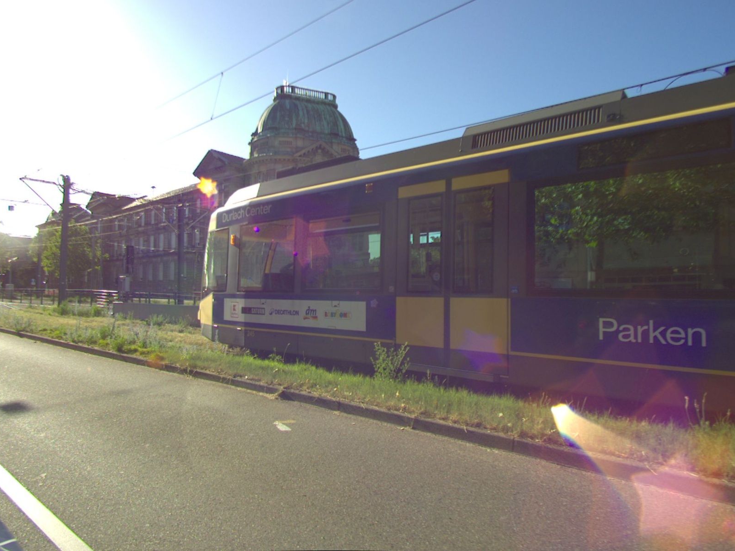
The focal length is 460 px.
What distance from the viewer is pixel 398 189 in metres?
6.35

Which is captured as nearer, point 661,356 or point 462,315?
point 661,356

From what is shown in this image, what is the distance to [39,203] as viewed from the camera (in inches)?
946

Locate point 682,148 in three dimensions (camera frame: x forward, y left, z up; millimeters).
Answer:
(4554, -2956, 1160)

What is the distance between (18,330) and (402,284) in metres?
12.8

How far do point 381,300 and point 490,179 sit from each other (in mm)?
2103

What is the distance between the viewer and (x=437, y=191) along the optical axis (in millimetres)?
6110

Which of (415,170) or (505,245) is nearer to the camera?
(505,245)

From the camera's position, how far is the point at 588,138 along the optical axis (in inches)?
195

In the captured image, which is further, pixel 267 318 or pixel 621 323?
pixel 267 318

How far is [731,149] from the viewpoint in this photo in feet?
13.9

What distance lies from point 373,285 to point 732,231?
3.82 m

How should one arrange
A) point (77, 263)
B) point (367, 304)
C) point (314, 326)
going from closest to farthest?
point (367, 304), point (314, 326), point (77, 263)

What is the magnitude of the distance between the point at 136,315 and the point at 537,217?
17.4 m

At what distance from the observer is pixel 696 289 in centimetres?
434

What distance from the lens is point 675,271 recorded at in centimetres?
443

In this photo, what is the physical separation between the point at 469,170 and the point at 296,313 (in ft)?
11.4

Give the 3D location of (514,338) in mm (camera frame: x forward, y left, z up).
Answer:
(5291, -1640, -690)

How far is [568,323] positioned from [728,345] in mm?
1281

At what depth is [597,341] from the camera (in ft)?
15.7

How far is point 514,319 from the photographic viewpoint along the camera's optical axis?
209 inches

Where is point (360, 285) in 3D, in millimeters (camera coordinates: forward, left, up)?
(6641, 101, -143)

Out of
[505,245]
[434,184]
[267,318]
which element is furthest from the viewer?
[267,318]
